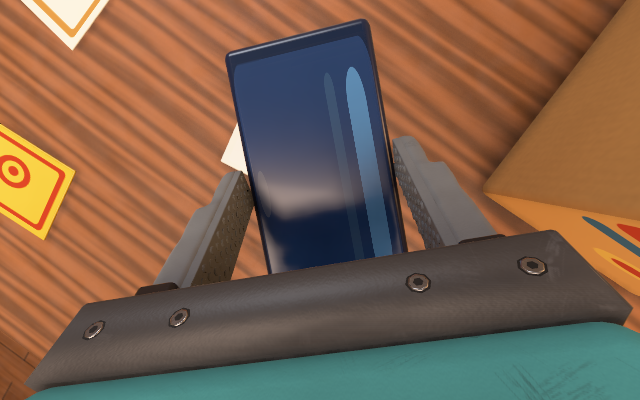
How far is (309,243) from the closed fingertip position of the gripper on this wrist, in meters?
0.037

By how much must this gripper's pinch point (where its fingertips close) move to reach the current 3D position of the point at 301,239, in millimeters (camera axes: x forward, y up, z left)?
(0, -34, 9)

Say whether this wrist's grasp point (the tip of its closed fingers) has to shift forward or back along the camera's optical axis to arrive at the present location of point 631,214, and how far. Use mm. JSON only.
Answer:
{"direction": "forward", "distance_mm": 47}

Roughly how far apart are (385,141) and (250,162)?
68 millimetres

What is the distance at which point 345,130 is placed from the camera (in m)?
0.145

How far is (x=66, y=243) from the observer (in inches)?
20.49

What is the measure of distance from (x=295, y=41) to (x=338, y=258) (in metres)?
0.108

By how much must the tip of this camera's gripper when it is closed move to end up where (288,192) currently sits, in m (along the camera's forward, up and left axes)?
(-0.001, -0.010, 0.015)

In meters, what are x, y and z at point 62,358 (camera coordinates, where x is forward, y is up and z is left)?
(0.063, -0.033, 0.054)

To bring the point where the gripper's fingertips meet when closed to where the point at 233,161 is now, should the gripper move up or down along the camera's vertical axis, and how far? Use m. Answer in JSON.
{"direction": "up", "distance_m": 0.046}

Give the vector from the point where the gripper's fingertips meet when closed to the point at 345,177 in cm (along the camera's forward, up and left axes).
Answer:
(-0.5, -0.3, -1.3)

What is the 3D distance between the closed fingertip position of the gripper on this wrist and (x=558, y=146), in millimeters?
306

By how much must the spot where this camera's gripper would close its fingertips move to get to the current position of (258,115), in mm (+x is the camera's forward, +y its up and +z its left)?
(-3, 28, 30)

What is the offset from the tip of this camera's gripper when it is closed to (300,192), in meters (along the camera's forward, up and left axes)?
(-0.002, -0.010, 0.009)

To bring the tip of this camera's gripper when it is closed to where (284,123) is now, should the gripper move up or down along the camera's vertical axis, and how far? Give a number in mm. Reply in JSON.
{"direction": "up", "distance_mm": 23}

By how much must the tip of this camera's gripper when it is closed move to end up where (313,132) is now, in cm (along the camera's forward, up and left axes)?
(-0.5, 1.9, 0.3)

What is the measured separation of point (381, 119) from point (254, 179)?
69mm

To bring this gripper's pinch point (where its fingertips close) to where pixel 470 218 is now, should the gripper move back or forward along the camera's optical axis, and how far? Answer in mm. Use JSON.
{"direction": "back", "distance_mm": 65}

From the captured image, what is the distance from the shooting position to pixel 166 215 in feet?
1.623

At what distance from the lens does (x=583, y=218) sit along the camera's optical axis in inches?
10.00
